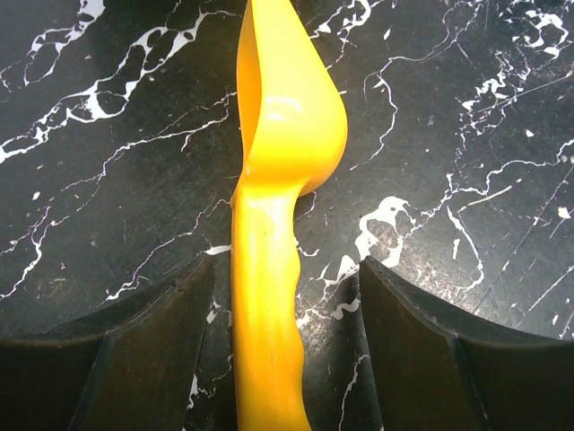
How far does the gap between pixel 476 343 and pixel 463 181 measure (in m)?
0.140

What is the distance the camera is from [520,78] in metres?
0.213

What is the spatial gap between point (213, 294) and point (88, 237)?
62mm

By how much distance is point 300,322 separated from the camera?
5.85 inches

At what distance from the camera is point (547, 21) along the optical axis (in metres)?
0.235

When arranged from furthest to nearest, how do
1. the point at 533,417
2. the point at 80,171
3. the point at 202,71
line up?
the point at 202,71 → the point at 80,171 → the point at 533,417

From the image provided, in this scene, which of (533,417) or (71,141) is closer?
(533,417)

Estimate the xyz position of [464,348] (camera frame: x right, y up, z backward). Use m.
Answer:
(0.031, -0.023, -0.062)

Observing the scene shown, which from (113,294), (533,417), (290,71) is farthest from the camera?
(113,294)

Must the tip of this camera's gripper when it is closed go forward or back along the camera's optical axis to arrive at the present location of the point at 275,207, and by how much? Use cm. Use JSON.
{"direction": "back", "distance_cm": 2.1}

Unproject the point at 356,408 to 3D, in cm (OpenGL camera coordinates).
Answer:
(2.7, -7.4, -13.8)

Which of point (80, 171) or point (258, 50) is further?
point (80, 171)

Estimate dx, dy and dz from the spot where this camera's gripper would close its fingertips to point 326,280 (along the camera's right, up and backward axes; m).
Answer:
(0.019, -0.007, -0.007)

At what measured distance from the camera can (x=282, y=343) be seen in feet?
0.385

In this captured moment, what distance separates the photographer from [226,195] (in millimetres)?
169

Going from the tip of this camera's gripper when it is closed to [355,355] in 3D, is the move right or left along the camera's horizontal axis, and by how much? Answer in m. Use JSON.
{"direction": "right", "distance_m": 0.030}

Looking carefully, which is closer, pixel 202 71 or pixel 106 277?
pixel 106 277

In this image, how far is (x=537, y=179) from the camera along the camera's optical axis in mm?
185

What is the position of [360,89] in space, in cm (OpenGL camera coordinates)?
(4.1, 7.4, -20.0)

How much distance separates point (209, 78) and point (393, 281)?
14.9 cm

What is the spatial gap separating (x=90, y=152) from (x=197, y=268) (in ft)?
0.304

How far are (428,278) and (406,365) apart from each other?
7.9cm

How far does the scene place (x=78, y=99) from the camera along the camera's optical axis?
0.602 feet

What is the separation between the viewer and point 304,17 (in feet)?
0.719

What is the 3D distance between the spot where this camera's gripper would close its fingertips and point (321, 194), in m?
0.043

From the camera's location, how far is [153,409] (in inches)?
3.42

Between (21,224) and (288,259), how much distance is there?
0.124 meters
